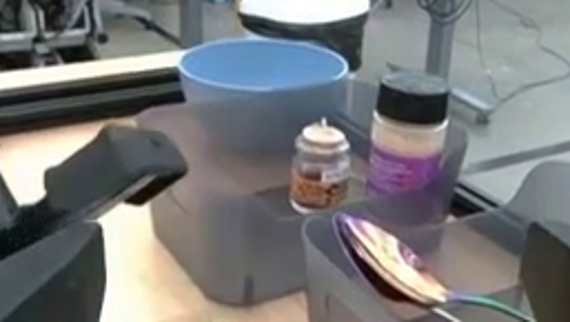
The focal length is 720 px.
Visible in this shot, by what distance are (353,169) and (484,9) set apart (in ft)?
14.75

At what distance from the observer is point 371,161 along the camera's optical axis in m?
0.48

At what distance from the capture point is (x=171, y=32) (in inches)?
148.67

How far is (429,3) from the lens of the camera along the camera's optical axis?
3047 millimetres

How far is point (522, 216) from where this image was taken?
0.46m

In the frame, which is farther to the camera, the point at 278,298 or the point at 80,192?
the point at 278,298

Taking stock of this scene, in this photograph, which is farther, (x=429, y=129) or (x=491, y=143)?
(x=491, y=143)

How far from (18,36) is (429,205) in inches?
77.66

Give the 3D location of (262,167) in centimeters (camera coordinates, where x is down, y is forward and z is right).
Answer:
(0.5, 58.0, -1.9)

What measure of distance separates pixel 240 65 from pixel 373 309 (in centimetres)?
41.5

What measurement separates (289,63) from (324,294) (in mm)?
366

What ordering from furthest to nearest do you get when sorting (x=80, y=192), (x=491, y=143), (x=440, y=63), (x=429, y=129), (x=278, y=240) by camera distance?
1. (x=440, y=63)
2. (x=491, y=143)
3. (x=429, y=129)
4. (x=278, y=240)
5. (x=80, y=192)

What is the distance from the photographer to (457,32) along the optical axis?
4.30 metres

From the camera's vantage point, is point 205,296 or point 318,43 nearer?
point 205,296

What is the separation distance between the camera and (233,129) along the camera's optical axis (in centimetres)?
56.8

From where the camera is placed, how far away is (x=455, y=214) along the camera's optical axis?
53.4cm

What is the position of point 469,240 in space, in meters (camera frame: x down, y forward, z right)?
(0.053, 0.492, 0.123)

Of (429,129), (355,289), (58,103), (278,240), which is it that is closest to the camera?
(355,289)

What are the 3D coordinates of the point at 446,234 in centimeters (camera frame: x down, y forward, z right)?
(4.9, 49.2, 10.8)

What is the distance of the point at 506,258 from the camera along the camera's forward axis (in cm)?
48.0

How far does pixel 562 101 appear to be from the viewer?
10.878 ft

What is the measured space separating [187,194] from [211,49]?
276mm

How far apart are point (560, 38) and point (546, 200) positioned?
4139 millimetres
